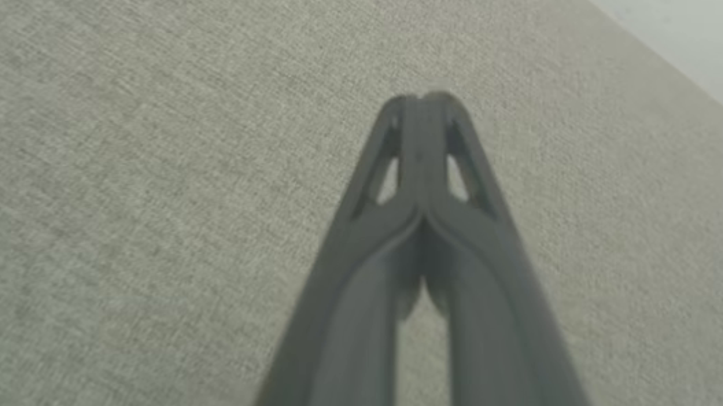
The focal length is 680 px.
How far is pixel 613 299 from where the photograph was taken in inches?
11.00

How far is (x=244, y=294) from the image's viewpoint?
0.205 m

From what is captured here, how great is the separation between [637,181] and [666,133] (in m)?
0.070

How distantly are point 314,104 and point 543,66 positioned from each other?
0.155 metres

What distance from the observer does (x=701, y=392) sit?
0.280m

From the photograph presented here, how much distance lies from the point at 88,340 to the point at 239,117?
8.2 centimetres

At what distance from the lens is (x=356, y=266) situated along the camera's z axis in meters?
0.079

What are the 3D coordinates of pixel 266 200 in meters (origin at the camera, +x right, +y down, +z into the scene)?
(-0.029, -0.001, 0.221)

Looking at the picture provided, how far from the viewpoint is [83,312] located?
184 millimetres

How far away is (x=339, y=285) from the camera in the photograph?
0.076 metres

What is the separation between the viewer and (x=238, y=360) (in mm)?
198

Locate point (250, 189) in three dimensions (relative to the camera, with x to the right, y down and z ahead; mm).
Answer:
(-34, -5, 221)

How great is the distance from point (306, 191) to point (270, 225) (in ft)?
0.060

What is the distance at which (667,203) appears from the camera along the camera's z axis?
0.339 m

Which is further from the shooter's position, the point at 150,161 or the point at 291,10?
the point at 291,10

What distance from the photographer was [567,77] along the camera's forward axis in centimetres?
35.4

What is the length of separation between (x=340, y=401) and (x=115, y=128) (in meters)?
0.161

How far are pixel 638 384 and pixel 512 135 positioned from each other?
0.368 ft

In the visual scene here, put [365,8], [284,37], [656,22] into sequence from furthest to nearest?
[656,22], [365,8], [284,37]

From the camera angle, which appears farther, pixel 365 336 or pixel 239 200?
pixel 239 200

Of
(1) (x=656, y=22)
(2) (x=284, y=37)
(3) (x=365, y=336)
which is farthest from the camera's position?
(1) (x=656, y=22)

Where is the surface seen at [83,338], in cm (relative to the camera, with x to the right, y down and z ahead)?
(-6.7, 3.2, 18.2)

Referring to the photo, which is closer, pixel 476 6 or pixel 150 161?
pixel 150 161
